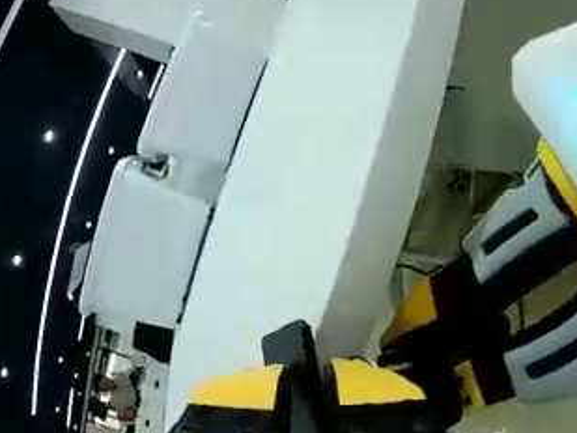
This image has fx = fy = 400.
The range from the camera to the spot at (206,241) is 1.01 m.
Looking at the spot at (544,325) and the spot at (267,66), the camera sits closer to the spot at (544,325).
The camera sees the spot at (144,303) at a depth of 0.97 m.
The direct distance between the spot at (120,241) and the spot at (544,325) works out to 0.96 m.
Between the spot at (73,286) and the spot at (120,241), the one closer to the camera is the spot at (120,241).
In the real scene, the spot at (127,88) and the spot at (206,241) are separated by 4.86 m, point to point.
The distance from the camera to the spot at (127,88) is 5.00 m.
